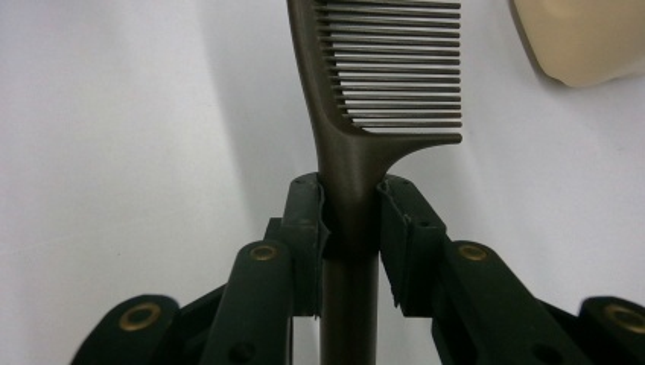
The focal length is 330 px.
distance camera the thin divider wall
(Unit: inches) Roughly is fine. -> thin divider wall not visible
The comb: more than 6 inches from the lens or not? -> no
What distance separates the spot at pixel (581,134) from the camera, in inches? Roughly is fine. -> approx. 7 inches
